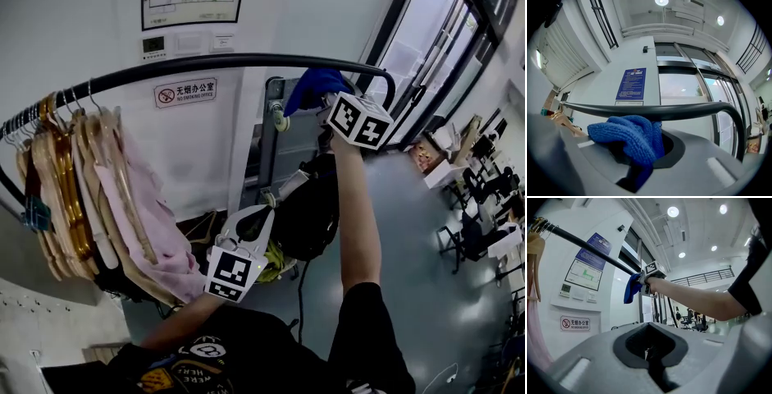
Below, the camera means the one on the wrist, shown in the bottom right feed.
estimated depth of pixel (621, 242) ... 0.75 meters.
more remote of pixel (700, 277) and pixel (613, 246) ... Pixel (700, 277).
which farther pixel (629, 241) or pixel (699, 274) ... Pixel (699, 274).
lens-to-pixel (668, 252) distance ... 3.64 meters.
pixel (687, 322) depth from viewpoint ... 2.69 meters.
